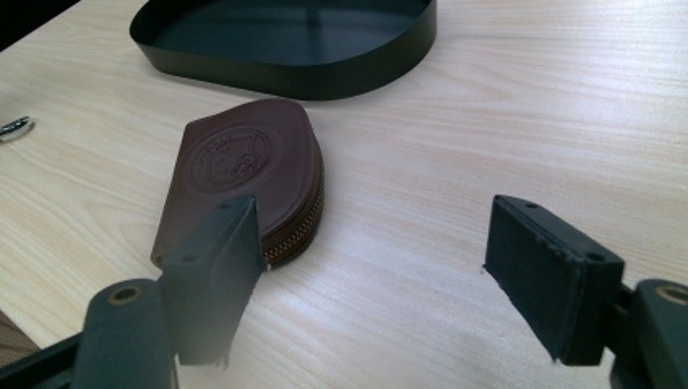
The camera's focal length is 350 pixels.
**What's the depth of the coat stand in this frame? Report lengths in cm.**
I don't see the coat stand anywhere in the frame.

**does the camera sit more than 52 centimeters from pixel (98, 93)**
no

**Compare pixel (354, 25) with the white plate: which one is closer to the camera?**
The camera can't see the white plate from here.

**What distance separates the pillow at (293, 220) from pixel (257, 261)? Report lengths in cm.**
I can't find the pillow in this picture.

**Work out how far pixel (268, 213) is from the camera's viewpoint. Report lengths in cm.**
Roughly 16.5 centimeters.

